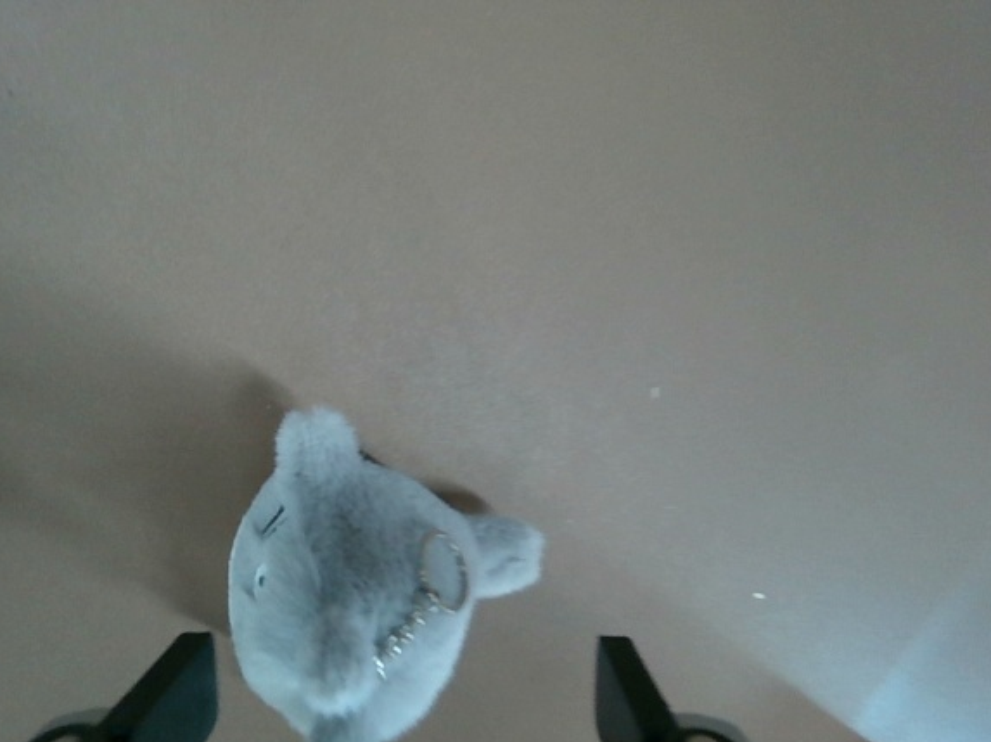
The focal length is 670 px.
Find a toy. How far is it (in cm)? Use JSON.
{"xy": [348, 597], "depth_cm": 18.4}
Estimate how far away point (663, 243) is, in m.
0.272
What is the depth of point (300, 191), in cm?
21.7
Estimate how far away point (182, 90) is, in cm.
19.9
